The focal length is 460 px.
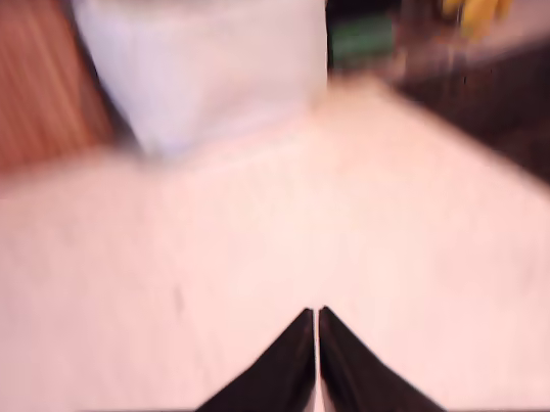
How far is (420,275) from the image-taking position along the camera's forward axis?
386 mm

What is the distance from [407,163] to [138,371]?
363 mm

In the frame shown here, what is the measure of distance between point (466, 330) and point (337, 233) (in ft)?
0.508

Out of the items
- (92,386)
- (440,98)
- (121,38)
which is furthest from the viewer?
(440,98)

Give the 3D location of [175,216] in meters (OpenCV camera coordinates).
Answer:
(-0.108, 0.011, 0.512)

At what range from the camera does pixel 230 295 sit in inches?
15.68

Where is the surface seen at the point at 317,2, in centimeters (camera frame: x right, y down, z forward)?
(5.2, -24.8, 57.5)

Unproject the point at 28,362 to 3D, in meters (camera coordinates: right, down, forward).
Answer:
(-0.191, 0.122, 0.370)

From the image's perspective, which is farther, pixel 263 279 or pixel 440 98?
pixel 440 98

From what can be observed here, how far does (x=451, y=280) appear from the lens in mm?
376

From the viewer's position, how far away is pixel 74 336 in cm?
38.6

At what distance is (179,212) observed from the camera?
0.517 metres

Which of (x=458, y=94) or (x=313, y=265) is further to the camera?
(x=458, y=94)

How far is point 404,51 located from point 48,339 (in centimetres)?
70.1

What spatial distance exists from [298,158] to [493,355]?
0.336m

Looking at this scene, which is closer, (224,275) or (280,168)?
(224,275)

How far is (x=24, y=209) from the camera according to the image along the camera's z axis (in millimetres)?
566

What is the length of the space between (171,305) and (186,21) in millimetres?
299

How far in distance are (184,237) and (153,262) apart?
0.041 metres

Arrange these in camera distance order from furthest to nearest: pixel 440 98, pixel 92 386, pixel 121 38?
1. pixel 440 98
2. pixel 121 38
3. pixel 92 386

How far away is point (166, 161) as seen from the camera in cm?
61.1

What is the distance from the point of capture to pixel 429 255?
40.4cm

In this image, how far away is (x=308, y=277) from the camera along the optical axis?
0.404 m
